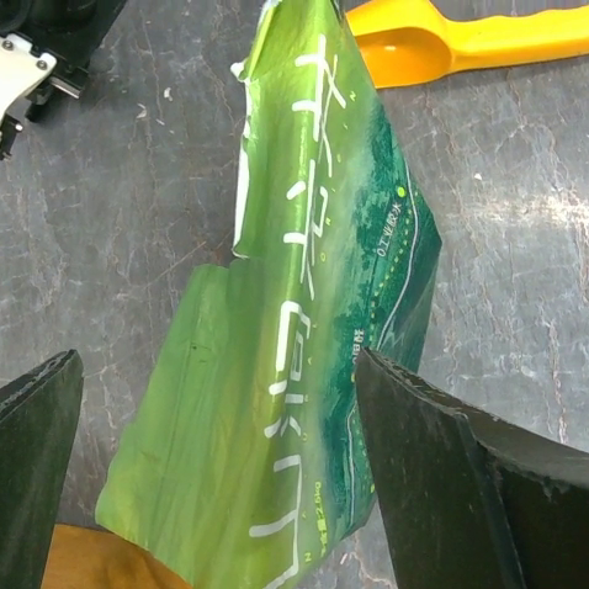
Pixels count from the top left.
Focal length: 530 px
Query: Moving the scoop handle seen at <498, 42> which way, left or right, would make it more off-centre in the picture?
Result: right
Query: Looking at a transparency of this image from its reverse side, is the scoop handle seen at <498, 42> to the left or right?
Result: left
